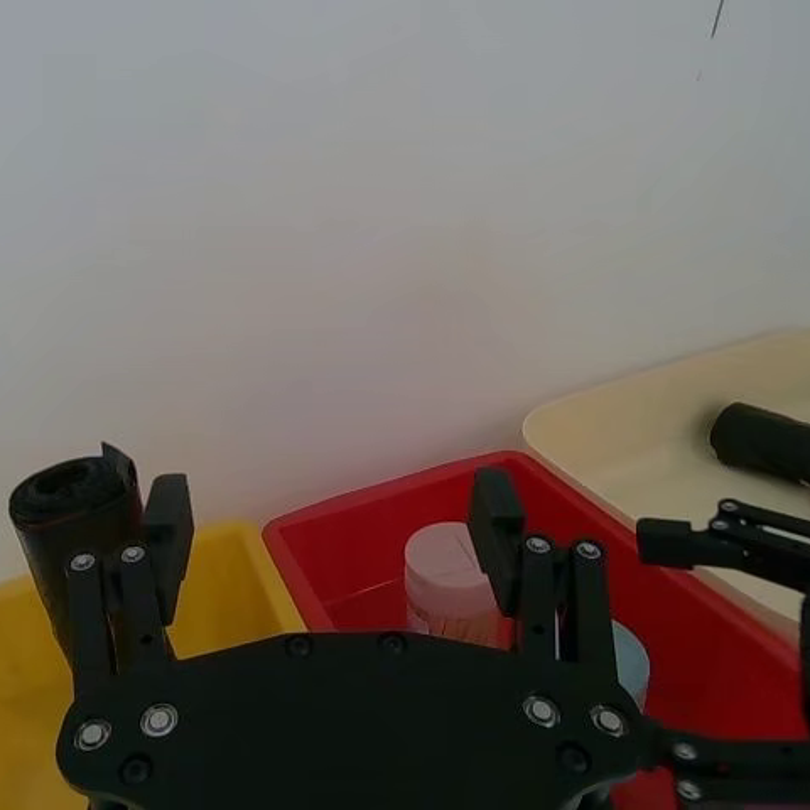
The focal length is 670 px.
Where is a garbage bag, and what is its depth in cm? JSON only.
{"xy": [787, 448], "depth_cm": 48.2}
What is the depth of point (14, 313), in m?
0.324
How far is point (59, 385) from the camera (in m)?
0.347
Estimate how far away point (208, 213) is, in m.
0.339
